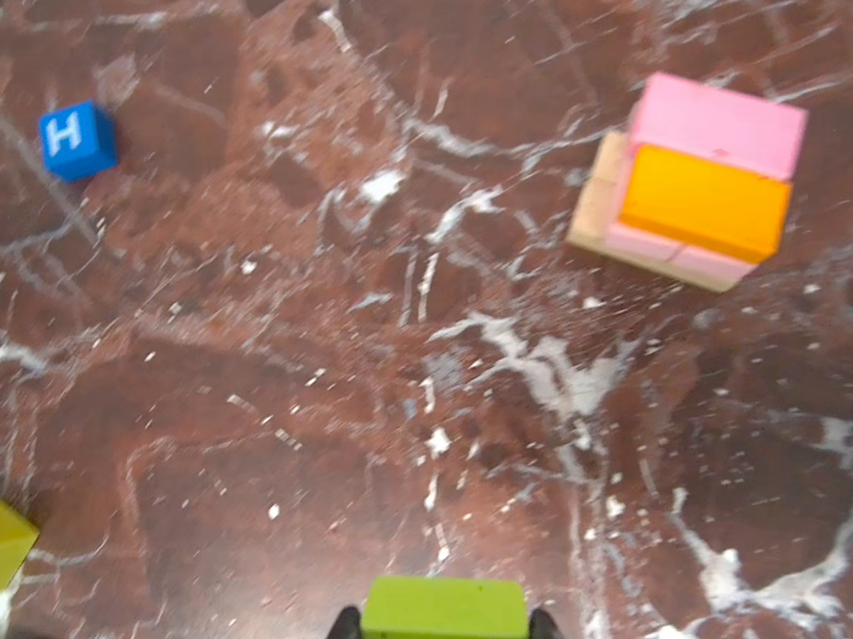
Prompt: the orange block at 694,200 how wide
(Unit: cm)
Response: around 3.1 centimeters

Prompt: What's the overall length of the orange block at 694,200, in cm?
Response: around 5.9 centimeters

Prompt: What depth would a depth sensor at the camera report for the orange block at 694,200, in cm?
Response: around 18.9 centimeters

